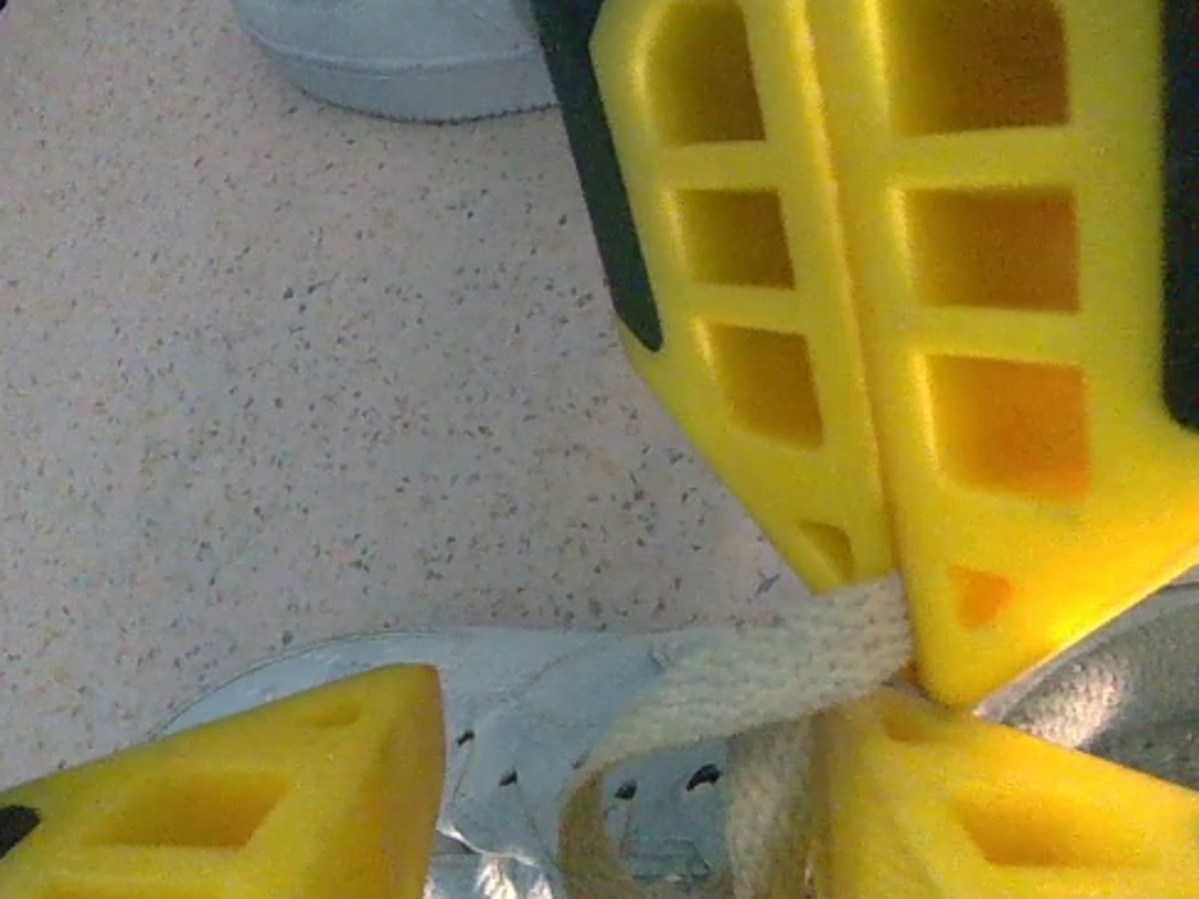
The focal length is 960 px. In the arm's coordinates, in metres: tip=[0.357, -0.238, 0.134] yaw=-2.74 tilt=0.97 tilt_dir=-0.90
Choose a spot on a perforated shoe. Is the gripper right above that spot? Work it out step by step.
Perforated shoe: at (486, 735)
Spot straight below the gripper: (710, 751)
Offset right in the picture ≈ -0.041 m
Offset up in the picture ≈ 0.004 m
Picture right, in the arm's axes = (cos(yaw), sin(yaw)) = (cos(-2.74), sin(-2.74)) = (-0.920, -0.391)
Picture up, in the arm's axes = (-sin(yaw), cos(yaw)) = (0.391, -0.920)
Move = offset right × picture right + offset up × picture up = -0.041 × (-0.920, -0.391) + 0.004 × (0.391, -0.920) = (0.039, 0.012) m
Goal = tip + move = (0.357, -0.238) + (0.039, 0.012) = (0.396, -0.226) m
Distance to move = √(0.039² + 0.012²) = 0.041 m
Lined up (within 0.02 m)? 0.041 ≥ 0.02, so no
